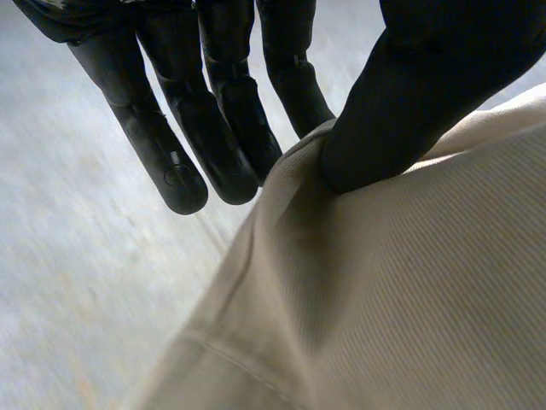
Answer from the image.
> Camera distance of the point at x=45, y=131? No need to be exact.
~780 mm
> Determine the distance from the point at x=112, y=185 to the point at x=229, y=237. No need to be exact.
~289 mm
> What's the camera depth reading for the point at x=34, y=251? No need to be exact.
~667 mm
> Okay, the point at x=71, y=84 versus the point at x=189, y=289: which one's closer to the camera?
the point at x=189, y=289
> Guess how far the point at x=45, y=367 is from the lens. No need to be exact.
~590 mm
> What distance is the point at x=229, y=237 from the camera at? No need to be exact.
~753 mm
> Q: distance between the point at x=45, y=131 and the point at x=45, y=367? No need to be exact.
~518 mm
